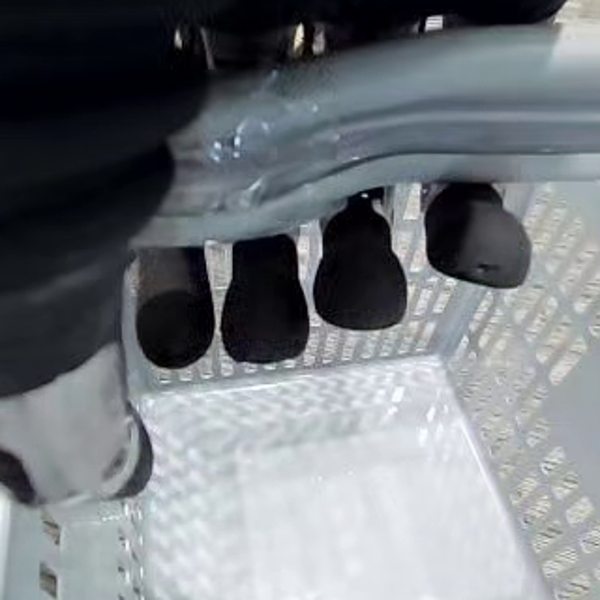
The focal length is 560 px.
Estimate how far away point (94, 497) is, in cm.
9.0
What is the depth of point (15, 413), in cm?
7.2
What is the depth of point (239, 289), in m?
0.118
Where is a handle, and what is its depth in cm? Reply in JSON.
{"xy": [550, 100], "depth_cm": 8.0}
